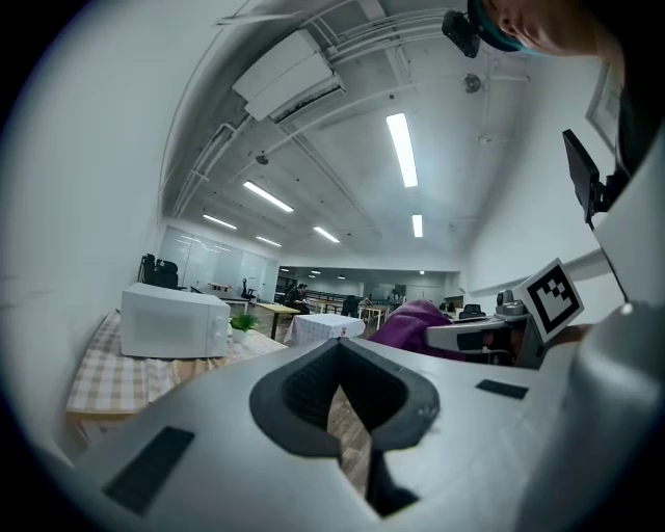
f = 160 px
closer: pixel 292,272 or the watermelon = No watermelon in this image
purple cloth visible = Yes
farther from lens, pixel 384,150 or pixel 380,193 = pixel 380,193
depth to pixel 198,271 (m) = 4.5
